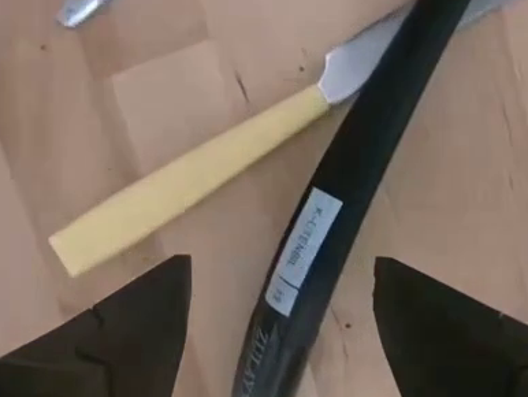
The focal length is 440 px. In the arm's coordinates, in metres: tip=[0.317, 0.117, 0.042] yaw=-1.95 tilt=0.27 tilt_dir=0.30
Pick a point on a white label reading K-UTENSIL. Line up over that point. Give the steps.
White label reading K-UTENSIL: at (322, 208)
Spot straight below the gripper: (295, 245)
Error right in the image ≈ 0.007 m
Error up in the image ≈ 0.012 m
Image right, in the arm's axes = (cos(yaw), sin(yaw)) = (cos(-1.95), sin(-1.95)) = (-0.370, -0.929)
Image up, in the arm's axes = (-sin(yaw), cos(yaw)) = (0.929, -0.370)
Move = error right × image right + error up × image up = 0.007 × (-0.370, -0.929) + 0.012 × (0.929, -0.370) = (0.009, -0.011) m
New position = tip + move = (0.317, 0.117) + (0.009, -0.011) = (0.326, 0.106) m
Length of the move = √(0.009² + (-0.011)²) = 0.014 m
Lined up before the move (within 0.02 m)? 0.014 < 0.02, so yes
